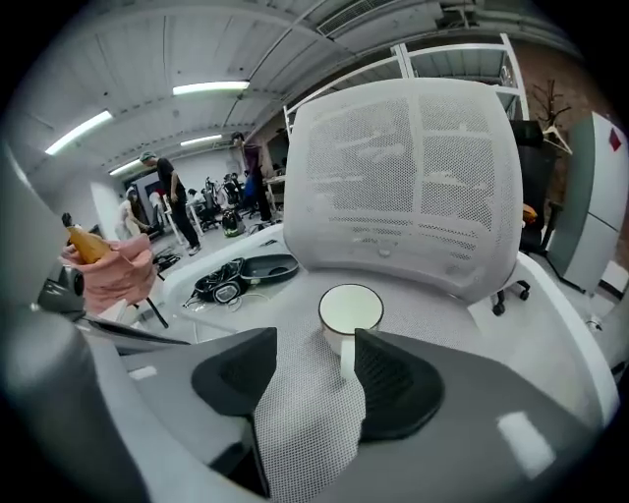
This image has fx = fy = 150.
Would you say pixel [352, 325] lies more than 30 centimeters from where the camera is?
No
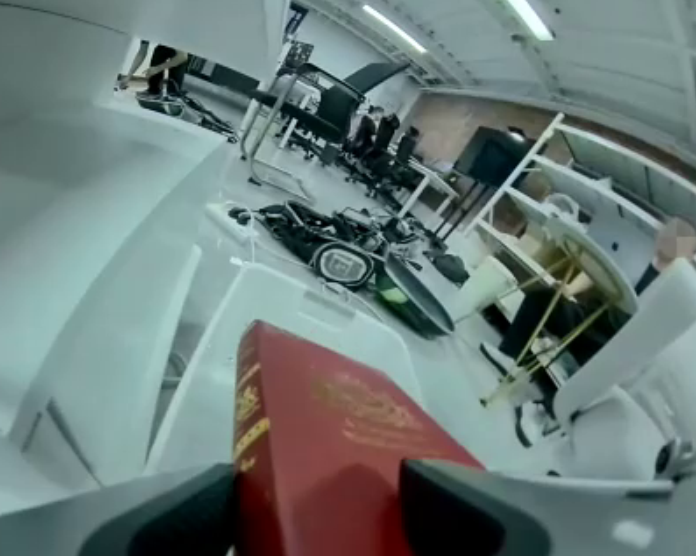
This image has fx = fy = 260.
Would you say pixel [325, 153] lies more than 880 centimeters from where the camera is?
No
